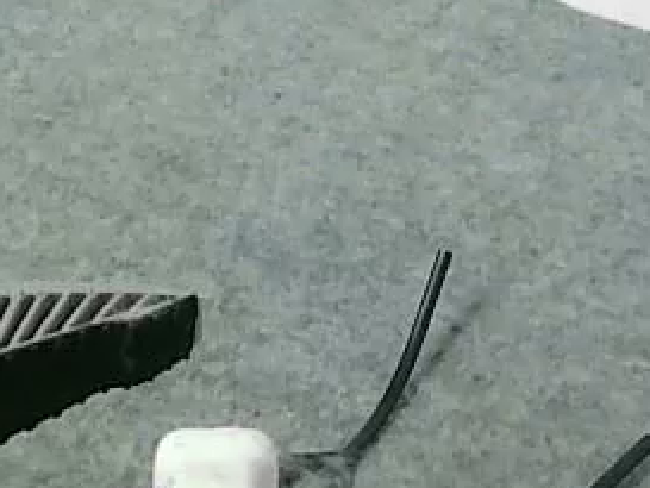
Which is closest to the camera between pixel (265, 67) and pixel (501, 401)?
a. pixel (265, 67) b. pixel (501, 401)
b. pixel (501, 401)
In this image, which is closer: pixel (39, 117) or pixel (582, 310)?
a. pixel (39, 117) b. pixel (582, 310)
b. pixel (582, 310)
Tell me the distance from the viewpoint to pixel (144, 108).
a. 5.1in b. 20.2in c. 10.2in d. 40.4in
b. 20.2in
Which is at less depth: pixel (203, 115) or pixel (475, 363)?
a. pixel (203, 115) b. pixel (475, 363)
b. pixel (475, 363)
